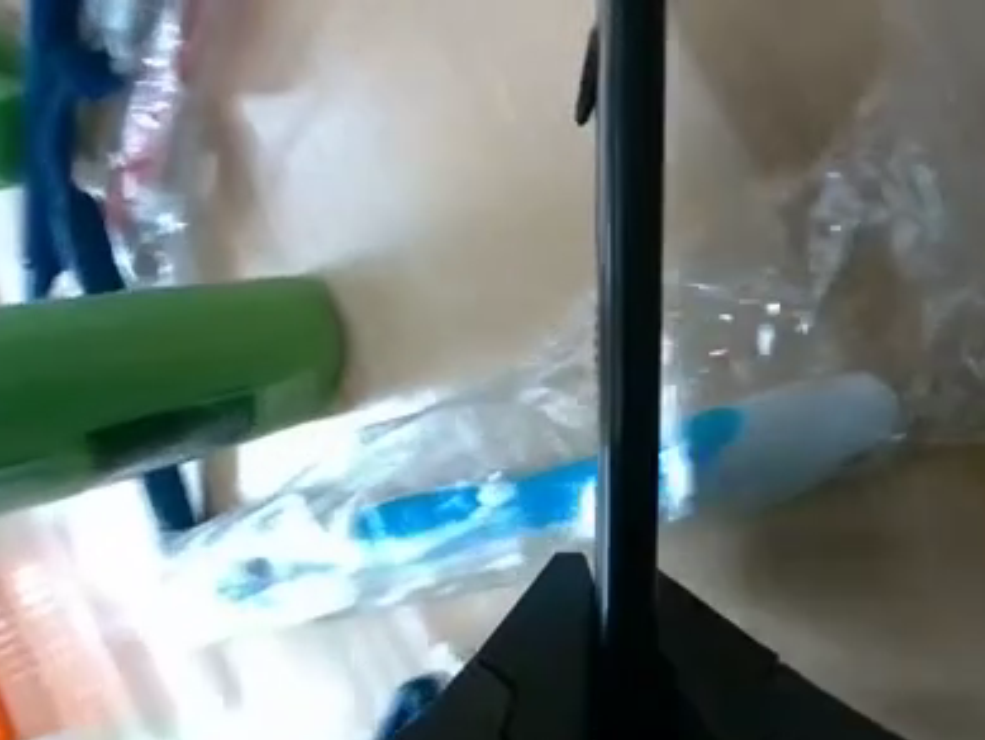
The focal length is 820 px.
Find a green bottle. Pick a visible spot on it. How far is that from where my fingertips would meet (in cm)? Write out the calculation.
Where the fingertips would meet: pixel (598, 608), depth ≈ 11.0 cm
Green bottle: pixel (39, 404), depth ≈ 10.8 cm
Forward = object depth - fingertip depth = 10.8 - 11.0 = -0.2 cm
Right of the fingertips ≈ -7.4 cm
Down from the fingertips ≈ -2.7 cm
Distance = sqrt(forward^2 + right^2 + down^2) = sqrt((-0.2)^2 + (-7.4)^2 + (-2.7)^2) = 7.9 cm
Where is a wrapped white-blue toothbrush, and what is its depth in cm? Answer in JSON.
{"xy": [543, 495], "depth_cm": 11.2}
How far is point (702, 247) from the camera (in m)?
0.095
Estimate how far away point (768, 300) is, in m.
0.092
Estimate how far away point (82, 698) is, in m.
0.297
